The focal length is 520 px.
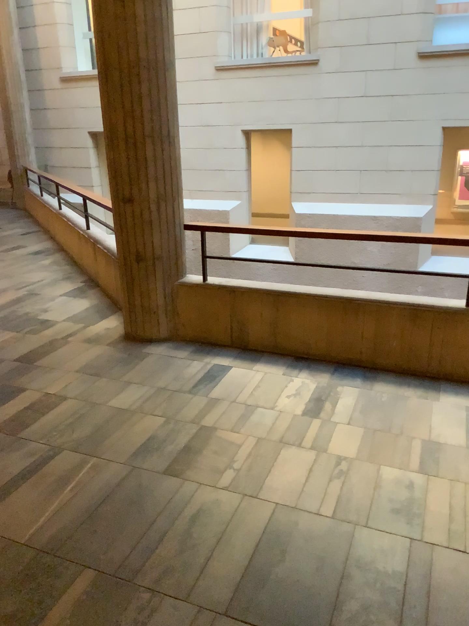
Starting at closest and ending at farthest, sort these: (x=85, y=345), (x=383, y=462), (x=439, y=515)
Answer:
(x=439, y=515), (x=383, y=462), (x=85, y=345)

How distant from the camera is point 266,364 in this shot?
145 inches

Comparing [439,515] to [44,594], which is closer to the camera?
[44,594]

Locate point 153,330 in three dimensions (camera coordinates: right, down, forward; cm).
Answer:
(-63, 19, 409)

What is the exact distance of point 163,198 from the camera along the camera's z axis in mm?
3787

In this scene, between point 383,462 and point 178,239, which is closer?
point 383,462

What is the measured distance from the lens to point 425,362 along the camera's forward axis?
11.3ft

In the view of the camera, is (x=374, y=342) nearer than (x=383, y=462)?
No

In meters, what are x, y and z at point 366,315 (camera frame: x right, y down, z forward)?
(0.91, 0.06, 3.54)

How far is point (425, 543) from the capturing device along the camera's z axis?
2.08 meters

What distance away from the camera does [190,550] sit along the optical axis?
207 centimetres

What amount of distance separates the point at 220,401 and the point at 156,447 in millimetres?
583

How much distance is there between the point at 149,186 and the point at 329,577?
2.76 m

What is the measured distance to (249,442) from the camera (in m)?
2.78

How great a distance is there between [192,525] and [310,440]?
856mm

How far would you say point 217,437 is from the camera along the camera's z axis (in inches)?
111

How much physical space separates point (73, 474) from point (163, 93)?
98.8 inches

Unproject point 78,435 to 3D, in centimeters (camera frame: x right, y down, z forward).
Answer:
(-86, 71, 286)

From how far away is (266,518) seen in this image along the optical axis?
2.23 meters

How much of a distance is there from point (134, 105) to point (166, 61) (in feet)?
1.18

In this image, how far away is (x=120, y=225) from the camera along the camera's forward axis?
12.5 ft

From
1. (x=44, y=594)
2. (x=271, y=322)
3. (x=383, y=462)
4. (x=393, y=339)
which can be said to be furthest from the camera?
(x=271, y=322)

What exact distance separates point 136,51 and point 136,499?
2.79 m
